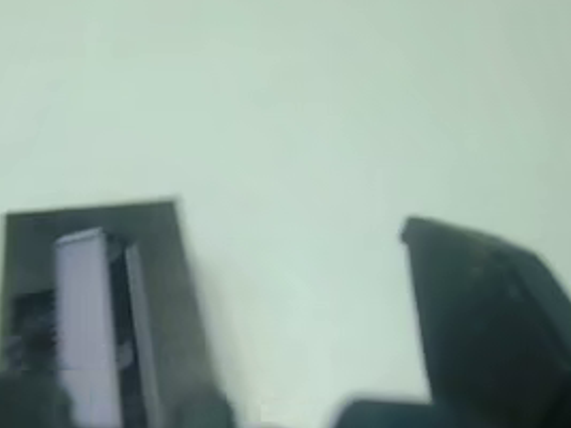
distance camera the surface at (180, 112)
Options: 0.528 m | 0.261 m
0.261 m
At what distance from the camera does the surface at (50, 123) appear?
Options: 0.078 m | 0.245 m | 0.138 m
0.245 m
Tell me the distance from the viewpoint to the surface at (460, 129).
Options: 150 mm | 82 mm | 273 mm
273 mm
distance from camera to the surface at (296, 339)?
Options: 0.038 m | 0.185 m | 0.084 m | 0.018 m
0.185 m
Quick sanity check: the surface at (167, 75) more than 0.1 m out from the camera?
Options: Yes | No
Yes
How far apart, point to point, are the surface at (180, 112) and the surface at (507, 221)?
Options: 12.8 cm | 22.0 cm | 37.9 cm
12.8 cm
